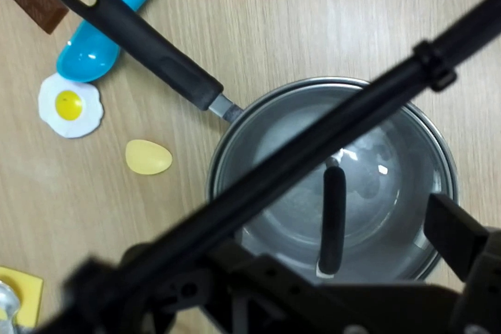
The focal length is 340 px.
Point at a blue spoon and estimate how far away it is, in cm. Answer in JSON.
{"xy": [86, 55], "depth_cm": 32.3}
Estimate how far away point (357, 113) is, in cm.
7.6
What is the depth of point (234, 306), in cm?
9.7
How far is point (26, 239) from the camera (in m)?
0.387
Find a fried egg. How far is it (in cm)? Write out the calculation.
Position in the image: (69, 106)
Opposite edges: (38, 97), (101, 118)
Apparent span = √((101 - 38)² + (118 - 97)²) = 66 px
True span ≈ 6.9 cm
Distance from the camera = focal length · true span / apparent span = 340 · 6.9 / 66 = 35.5 cm
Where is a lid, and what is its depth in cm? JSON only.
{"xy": [368, 200], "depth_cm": 33.2}
